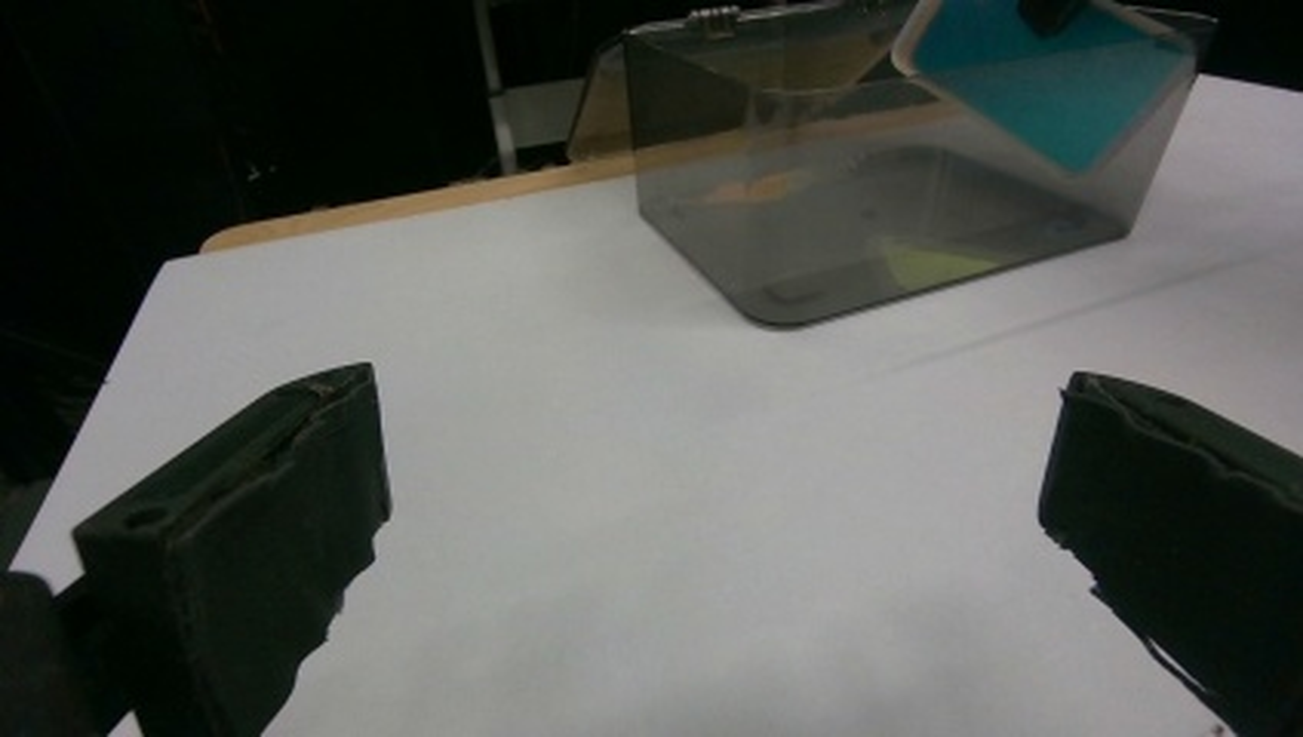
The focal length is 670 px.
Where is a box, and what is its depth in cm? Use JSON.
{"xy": [862, 216], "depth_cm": 26.3}
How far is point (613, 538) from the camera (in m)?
0.201
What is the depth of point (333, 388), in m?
0.081
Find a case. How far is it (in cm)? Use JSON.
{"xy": [1024, 75], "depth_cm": 25.4}
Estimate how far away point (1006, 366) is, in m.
0.256
